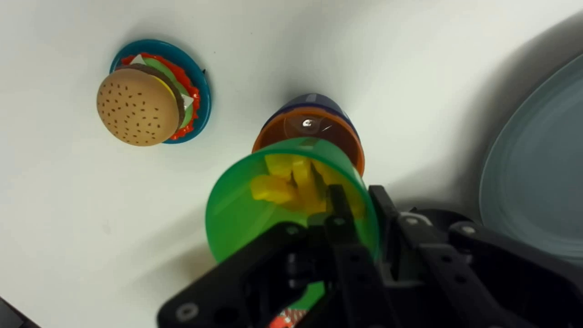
[request] At which pixel can you see the orange-lined cup, and how far away, in cm?
[reply] x=289, y=128, 22.5 centimeters
[request] Who is nearer to the camera, the teal dish at x=205, y=100 or the surface at x=205, y=167?
[reply] The teal dish at x=205, y=100.
[request] What's the 3D distance the surface at x=498, y=94 to the surface at x=255, y=66?
[reply] 21.2 centimeters.
[request] For this image, determine the depth of the white counter at x=68, y=205.
[reply] 39.9 centimeters.
